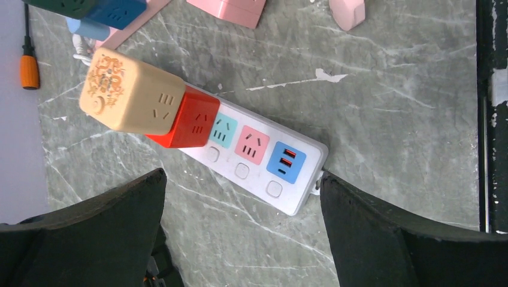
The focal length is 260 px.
Sweeping your gaze down the frame from its upper edge, which would you notice first, the pink cube at (240, 12) or the red cube adapter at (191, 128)?
A: the pink cube
B: the red cube adapter

A

When handing tools across in bottom-to-top image order, which of the white power strip or the pink cube at (240, 12) passes over last?
A: the white power strip
B: the pink cube

B

